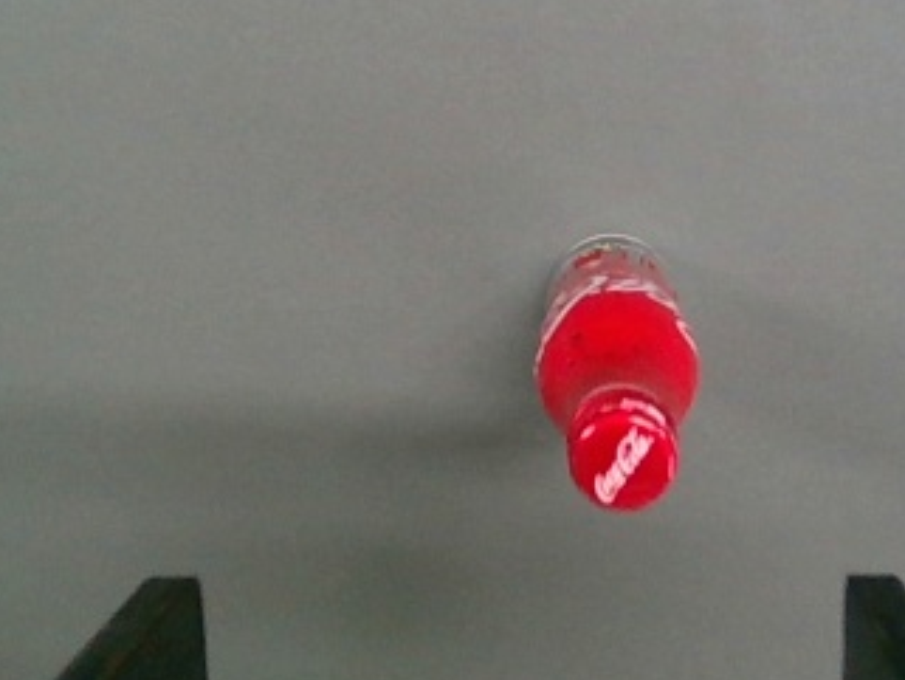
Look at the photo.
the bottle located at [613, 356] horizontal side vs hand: Right.
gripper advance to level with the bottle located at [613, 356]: 146 mm.
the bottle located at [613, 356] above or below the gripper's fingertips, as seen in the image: Above.
